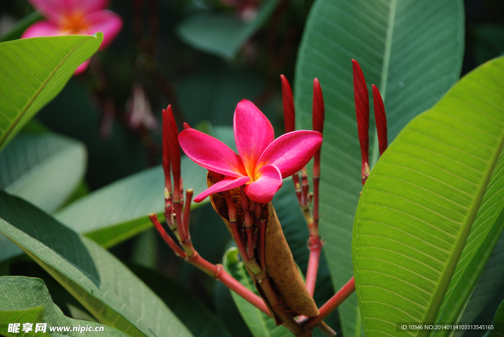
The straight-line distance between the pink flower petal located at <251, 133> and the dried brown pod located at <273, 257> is 66 mm.
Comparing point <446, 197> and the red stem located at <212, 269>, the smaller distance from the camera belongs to point <446, 197>.
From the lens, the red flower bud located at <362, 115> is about 301 mm away.
